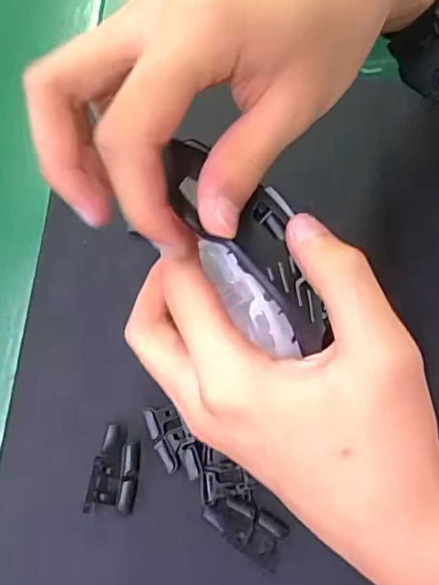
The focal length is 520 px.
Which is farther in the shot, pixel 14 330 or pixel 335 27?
pixel 14 330

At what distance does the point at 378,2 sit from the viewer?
0.638 feet

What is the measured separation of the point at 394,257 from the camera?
0.348 meters

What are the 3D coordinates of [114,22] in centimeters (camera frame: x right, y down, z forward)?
(-3.6, -9.5, 17.7)

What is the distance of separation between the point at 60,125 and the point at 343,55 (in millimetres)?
108

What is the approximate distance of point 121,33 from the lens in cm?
17.5

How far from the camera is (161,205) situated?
0.174 m

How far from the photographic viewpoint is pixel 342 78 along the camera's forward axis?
19.5 centimetres

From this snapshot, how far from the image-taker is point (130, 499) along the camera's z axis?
0.283m

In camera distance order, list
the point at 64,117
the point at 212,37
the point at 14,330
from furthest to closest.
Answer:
the point at 14,330 → the point at 64,117 → the point at 212,37

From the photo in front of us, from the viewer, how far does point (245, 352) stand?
185 millimetres

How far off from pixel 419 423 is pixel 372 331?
3.2cm

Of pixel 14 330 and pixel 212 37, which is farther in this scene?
pixel 14 330

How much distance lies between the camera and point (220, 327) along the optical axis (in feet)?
0.619

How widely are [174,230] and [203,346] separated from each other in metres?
0.043

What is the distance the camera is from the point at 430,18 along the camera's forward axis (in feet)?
0.886

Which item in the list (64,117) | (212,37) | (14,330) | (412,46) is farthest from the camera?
(14,330)

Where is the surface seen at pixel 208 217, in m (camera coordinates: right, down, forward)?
(-0.004, -0.025, 0.174)

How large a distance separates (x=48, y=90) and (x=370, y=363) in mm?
142

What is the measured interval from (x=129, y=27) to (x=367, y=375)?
0.142 meters

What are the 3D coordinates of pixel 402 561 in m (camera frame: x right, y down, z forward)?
(0.064, 0.093, 0.189)

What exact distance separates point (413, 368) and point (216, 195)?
0.085m

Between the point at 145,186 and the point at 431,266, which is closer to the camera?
the point at 145,186
